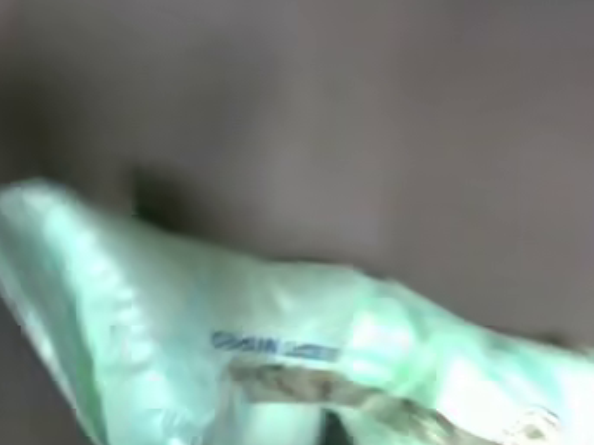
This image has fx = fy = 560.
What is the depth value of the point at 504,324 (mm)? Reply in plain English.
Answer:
The camera sees the point at 504,324 at a depth of 122 mm.
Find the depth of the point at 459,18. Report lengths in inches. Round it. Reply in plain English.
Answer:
From where the picture was taken, the point at 459,18 is about 4 in away.
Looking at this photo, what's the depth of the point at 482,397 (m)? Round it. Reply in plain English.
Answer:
The camera is separated from the point at 482,397 by 0.11 m.
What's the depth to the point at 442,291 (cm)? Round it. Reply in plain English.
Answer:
The point at 442,291 is at a depth of 12 cm.
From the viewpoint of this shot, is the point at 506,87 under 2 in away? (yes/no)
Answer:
No
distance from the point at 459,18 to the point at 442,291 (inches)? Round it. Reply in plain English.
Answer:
The vector from the point at 459,18 to the point at 442,291 has a length of 2 in.
